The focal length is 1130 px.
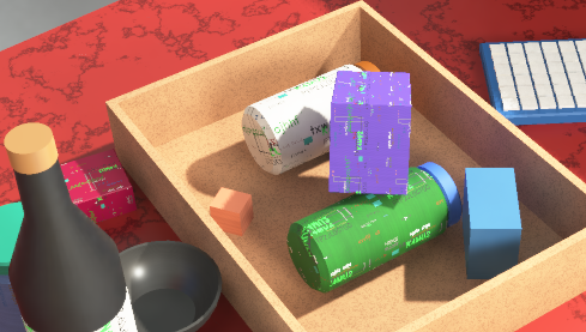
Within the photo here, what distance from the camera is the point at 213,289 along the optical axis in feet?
3.234

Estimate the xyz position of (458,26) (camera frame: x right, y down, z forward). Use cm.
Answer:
(19.0, -16.0, 129.7)

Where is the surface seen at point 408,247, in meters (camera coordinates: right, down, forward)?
(0.102, 0.073, 1.004)

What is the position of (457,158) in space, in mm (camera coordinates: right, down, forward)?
(164, -7, 1126)

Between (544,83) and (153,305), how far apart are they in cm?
47.7

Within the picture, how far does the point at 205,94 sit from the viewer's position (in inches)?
45.61

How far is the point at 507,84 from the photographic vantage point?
1.187m

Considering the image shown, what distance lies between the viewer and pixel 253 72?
117.7cm

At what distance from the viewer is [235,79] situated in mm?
1169

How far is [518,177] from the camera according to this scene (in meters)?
1.063

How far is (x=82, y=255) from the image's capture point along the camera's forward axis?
76.5 cm

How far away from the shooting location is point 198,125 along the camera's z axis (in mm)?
1178

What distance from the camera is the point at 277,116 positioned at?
107.9 cm

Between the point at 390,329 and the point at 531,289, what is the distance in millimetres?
126
